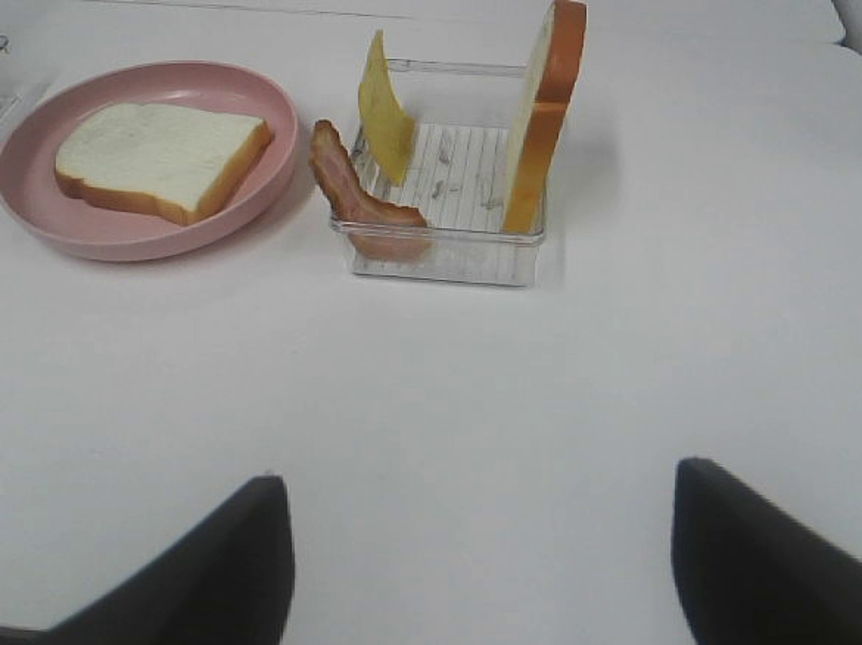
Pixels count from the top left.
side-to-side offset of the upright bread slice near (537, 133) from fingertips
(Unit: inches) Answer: Right by 1.8 in.
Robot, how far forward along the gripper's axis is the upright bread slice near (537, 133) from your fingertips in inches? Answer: 13.4 in.
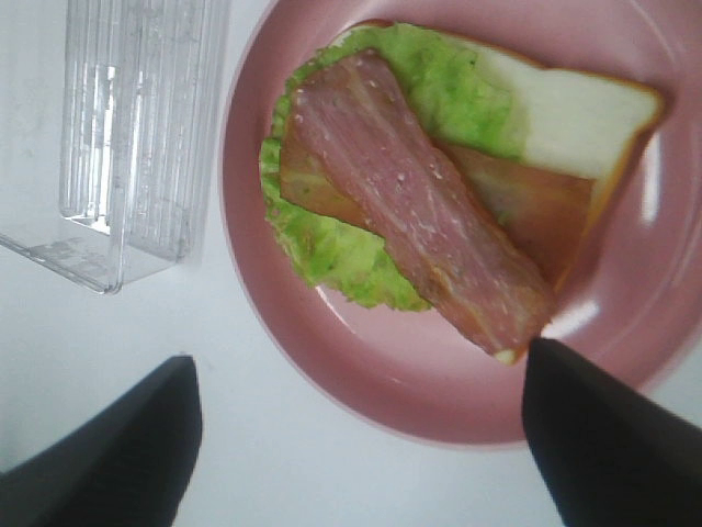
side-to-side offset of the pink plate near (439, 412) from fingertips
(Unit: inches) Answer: Right by 1.5 in.
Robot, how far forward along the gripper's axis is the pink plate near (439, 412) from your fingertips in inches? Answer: 3.5 in.
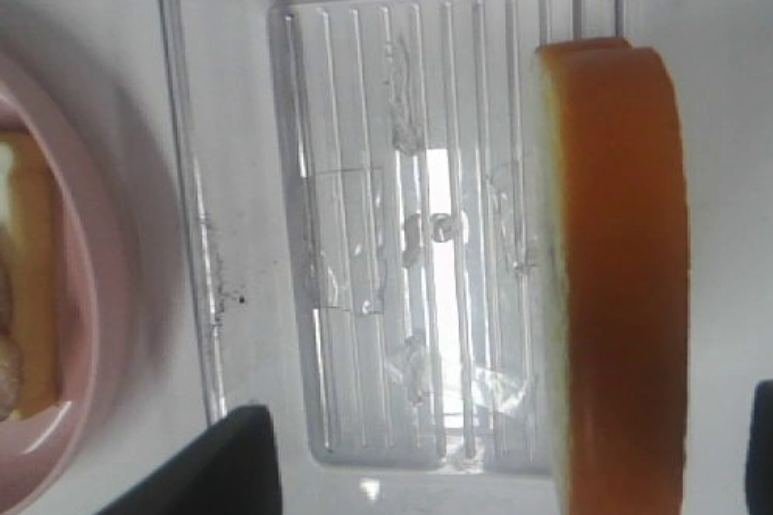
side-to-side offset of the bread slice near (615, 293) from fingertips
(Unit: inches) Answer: Right by 0.7 in.
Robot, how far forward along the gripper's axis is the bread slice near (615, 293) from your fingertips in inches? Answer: 0.2 in.
